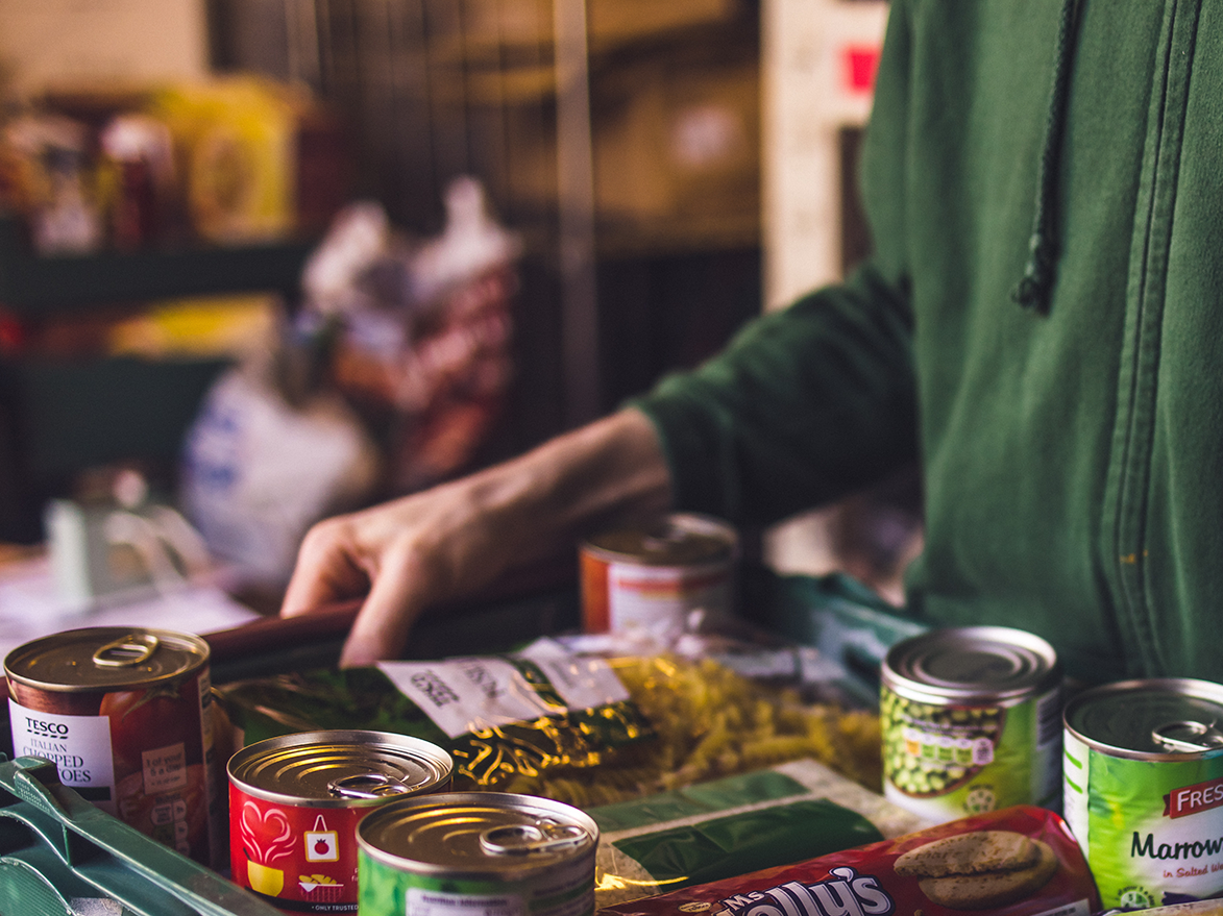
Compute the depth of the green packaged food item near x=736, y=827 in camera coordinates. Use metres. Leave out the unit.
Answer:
0.84
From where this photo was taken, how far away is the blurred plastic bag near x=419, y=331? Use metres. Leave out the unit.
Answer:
2.03
